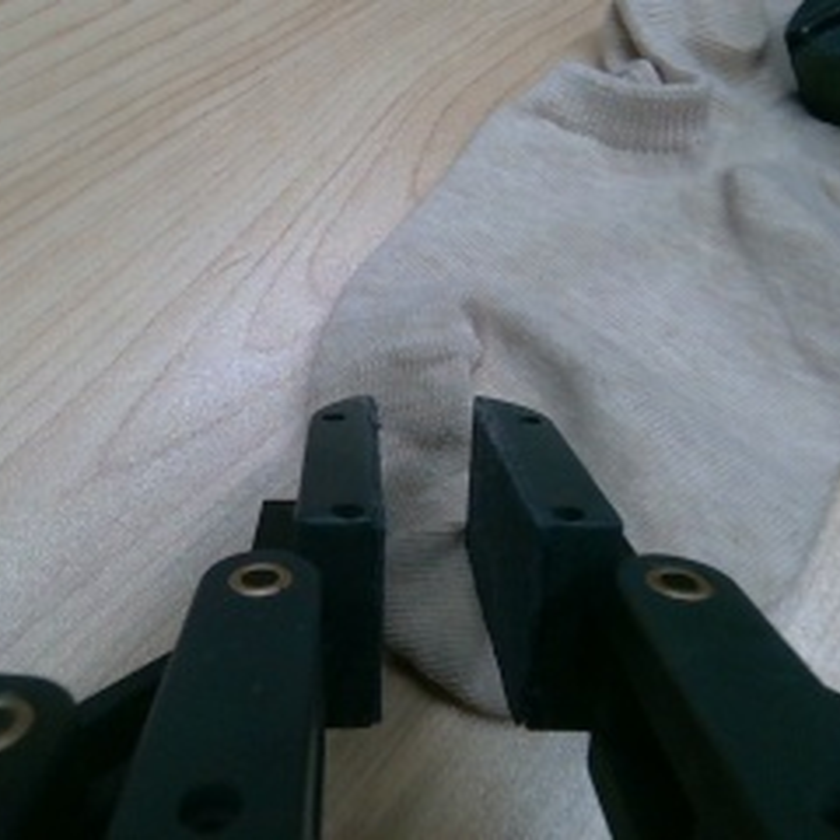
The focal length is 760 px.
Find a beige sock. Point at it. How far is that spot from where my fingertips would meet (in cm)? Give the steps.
Where the fingertips would meet: at (415, 471), depth ≈ 11.4 cm
Beige sock: at (663, 271), depth ≈ 12.5 cm
Forward = object depth - fingertip depth = 12.5 - 11.4 = 1.1 cm
Right of the fingertips ≈ 4.2 cm
Down from the fingertips ≈ -3.2 cm
Distance = √(forward² + right² + down²) = √(1.1² + 4.2² + (-3.2)²) = 5.4 cm
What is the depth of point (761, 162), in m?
0.137
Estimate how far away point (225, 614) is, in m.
0.064
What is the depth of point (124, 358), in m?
0.124
